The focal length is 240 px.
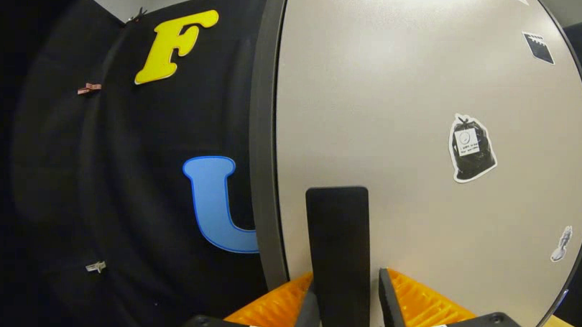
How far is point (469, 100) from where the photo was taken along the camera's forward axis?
126 mm

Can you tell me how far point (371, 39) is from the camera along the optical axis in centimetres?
14.0

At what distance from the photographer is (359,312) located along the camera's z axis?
11.2cm

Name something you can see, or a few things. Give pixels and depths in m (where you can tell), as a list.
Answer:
- shoe cabinet door [435, 83]: 0.131 m
- black cloth wall [126, 190]

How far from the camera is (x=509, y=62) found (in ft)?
0.387

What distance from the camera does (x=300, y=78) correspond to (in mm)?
148

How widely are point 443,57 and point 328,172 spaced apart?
0.427 ft

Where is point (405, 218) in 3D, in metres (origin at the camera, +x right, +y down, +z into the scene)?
(0.072, 0.041, 0.135)

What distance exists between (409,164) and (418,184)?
0.016 meters

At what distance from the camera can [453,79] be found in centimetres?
12.9

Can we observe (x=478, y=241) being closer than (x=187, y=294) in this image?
Yes

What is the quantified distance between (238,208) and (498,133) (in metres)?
0.550

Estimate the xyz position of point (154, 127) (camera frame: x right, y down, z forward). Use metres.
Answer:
(-0.393, -0.114, 0.577)

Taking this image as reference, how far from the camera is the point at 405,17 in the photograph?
135 millimetres

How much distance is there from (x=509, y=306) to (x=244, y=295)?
0.620m

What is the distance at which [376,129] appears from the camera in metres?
0.139

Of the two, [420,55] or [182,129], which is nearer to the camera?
[420,55]
